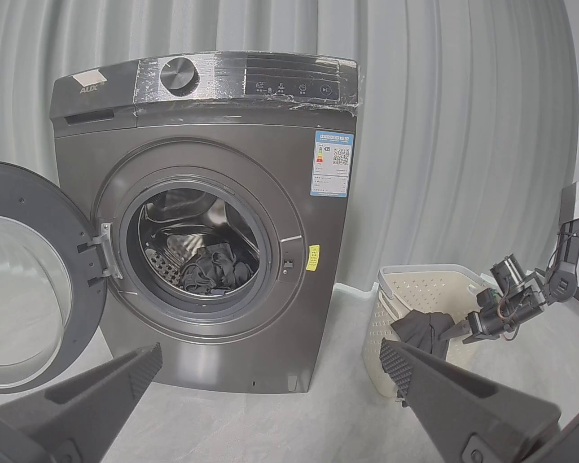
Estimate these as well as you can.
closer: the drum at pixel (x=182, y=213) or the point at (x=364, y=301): The drum at pixel (x=182, y=213).
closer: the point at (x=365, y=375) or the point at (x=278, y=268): The point at (x=278, y=268).
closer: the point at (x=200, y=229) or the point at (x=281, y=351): The point at (x=281, y=351).
